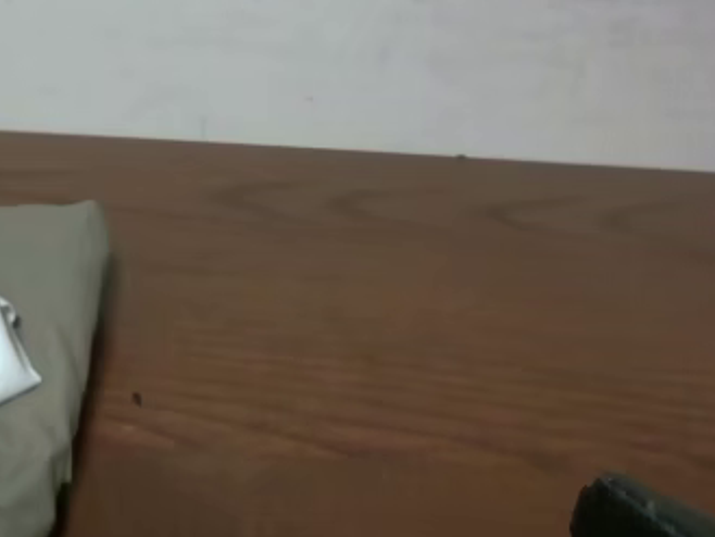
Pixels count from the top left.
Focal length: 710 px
Is the surface at [579, 77] at a shallower depth than the surface at [85, 527]?
no
Estimate the camera's range to the surface at [129, 85].
0.567 metres
Work out how far the surface at [672, 344] is from the camera's viewpoint.
0.436 metres
